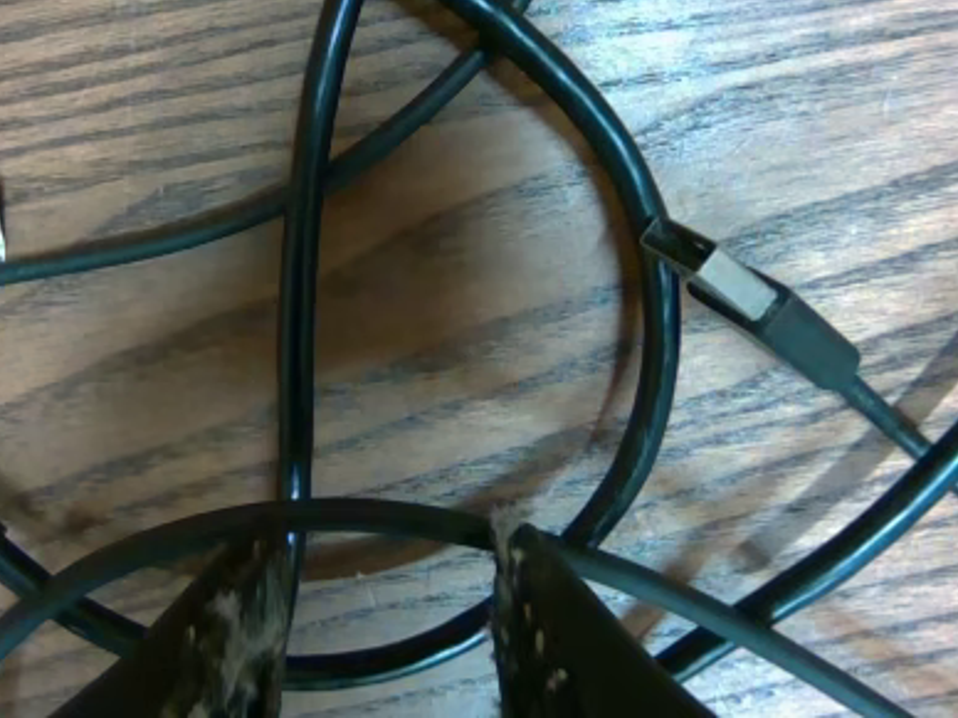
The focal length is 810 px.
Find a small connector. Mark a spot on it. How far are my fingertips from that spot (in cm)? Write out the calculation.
Where the fingertips would meet: at (393, 559), depth ≈ 9.5 cm
Small connector: at (732, 287), depth ≈ 9.4 cm
Ahead = object depth - fingertip depth = 9.4 - 9.5 = -0.1 cm
Right of the fingertips ≈ 4.0 cm
Down from the fingertips ≈ -3.2 cm
Distance = √(ahead² + right² + down²) = √((-0.1)² + 4.0² + (-3.2)²) = 5.1 cm
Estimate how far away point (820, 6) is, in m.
0.107
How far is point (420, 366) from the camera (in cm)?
11.8
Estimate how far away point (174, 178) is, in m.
0.117
